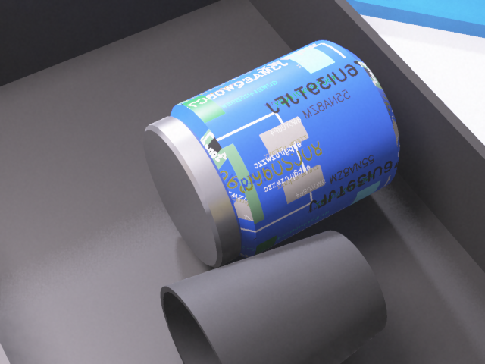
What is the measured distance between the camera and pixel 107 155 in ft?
1.73

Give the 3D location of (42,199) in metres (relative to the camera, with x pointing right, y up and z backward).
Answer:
(-0.116, -0.010, -0.506)

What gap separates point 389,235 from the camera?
0.50 m

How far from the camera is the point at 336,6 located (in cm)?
50.9

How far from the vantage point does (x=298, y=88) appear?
44.2cm

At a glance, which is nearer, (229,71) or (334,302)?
(334,302)

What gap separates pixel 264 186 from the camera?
0.42 metres

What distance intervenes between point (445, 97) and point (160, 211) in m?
0.20

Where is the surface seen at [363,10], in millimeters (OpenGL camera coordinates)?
(84, 119, -605)

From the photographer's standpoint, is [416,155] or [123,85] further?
[123,85]

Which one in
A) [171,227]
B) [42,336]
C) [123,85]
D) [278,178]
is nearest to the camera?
[278,178]

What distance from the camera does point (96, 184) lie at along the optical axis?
0.51 meters

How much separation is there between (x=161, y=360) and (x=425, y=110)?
193 mm

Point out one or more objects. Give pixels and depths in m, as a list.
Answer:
- jar (273, 152): 0.427 m

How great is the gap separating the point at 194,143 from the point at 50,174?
0.13 metres

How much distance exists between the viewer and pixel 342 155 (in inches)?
17.34

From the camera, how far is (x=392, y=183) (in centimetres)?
52.1

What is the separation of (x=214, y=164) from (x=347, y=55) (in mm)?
95
